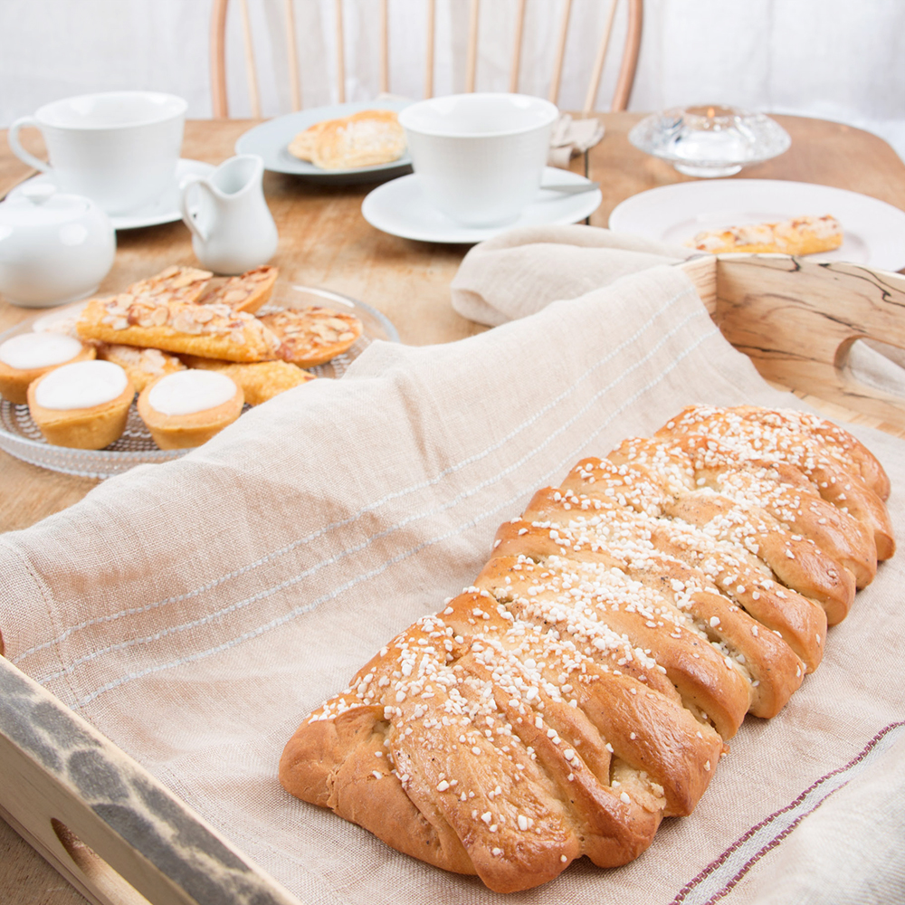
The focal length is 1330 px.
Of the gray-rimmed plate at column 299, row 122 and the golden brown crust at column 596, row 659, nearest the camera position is the golden brown crust.
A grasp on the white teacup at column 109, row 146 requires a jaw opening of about 8.9 cm.
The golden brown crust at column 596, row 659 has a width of 15.5 cm.
